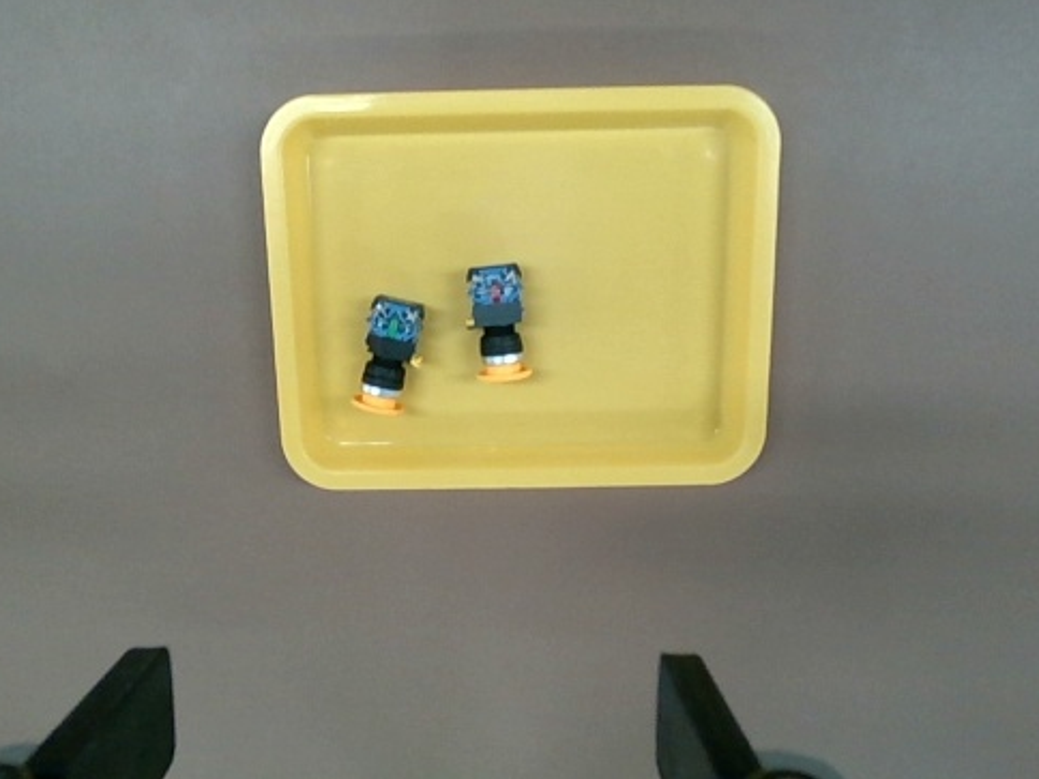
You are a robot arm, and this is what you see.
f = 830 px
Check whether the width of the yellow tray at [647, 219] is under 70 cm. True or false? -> true
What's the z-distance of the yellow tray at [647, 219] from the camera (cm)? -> Somewhere near 56.4 cm.
